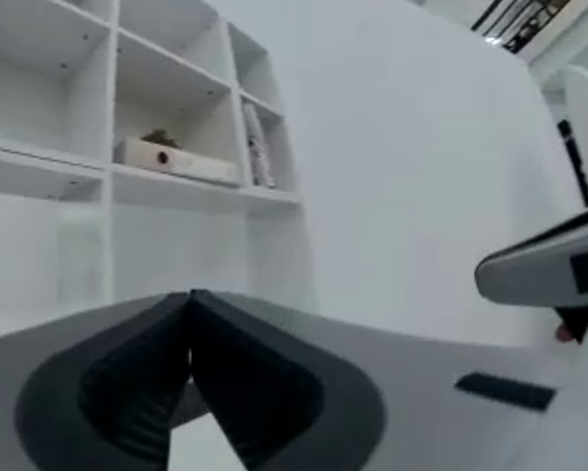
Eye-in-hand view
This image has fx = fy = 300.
Operator: Does pixel (x=421, y=140) sit beyond the 24 inches mark from the camera?
Robot: yes
Operator: What's the distance from my viewpoint to pixel (x=307, y=126)? A rough figure will do. Spell it out.
Robot: forty-five inches
Operator: How much distance separates the camera from pixel (x=212, y=68)? A rough figure will do. Spell it out.
Robot: thirty-two inches
